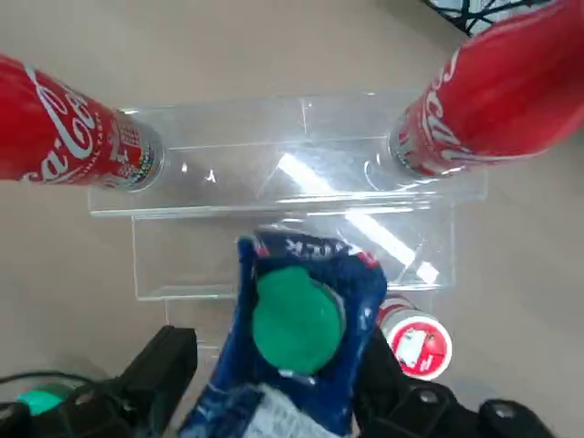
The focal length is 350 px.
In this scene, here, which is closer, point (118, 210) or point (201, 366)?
point (118, 210)

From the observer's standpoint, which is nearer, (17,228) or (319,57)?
(319,57)

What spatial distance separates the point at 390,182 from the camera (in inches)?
9.83

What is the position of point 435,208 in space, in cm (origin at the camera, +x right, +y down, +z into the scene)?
(15.7, -1.6, 39.3)

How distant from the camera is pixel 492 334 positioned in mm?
396

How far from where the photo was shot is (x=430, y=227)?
1.293ft

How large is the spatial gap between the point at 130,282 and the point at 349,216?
0.884 feet

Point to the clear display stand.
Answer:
(292, 174)

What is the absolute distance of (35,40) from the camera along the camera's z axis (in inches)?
16.15

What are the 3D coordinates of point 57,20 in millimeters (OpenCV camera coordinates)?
(-276, -235, 407)

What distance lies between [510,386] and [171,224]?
0.431 meters

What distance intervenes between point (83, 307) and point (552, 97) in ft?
1.583

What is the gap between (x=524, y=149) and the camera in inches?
4.92

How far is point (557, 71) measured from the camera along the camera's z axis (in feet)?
0.320

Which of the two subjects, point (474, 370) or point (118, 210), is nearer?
point (118, 210)

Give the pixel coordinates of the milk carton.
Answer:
(297, 325)

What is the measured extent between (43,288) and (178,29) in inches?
13.72

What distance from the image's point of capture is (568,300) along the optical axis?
39.0 cm

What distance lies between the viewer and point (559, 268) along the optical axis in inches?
15.29
